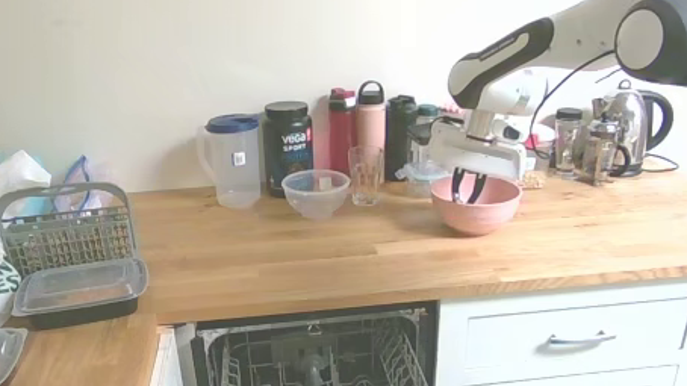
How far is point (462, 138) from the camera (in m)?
1.224
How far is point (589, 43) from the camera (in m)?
0.862
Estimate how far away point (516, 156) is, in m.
1.182
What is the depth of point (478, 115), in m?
1.177
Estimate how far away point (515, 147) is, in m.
1.175
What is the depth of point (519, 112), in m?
1.095
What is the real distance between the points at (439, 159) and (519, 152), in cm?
15.8
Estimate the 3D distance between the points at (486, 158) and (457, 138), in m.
0.070
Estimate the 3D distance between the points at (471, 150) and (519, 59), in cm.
29.9
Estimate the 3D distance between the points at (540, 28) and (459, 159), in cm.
36.7
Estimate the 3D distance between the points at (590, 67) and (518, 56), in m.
0.106
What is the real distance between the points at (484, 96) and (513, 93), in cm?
5.4
